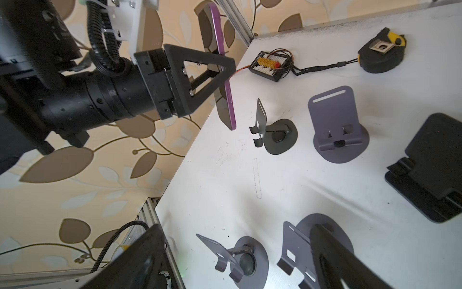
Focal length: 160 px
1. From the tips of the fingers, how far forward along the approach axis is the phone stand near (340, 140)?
0.163 m.
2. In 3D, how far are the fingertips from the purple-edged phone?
0.204 m.
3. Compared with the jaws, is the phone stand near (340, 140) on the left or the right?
Right.
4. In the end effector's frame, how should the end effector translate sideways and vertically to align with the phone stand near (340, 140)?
Right: 0.165 m and down: 0.027 m.
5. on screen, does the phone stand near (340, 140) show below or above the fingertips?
Above.
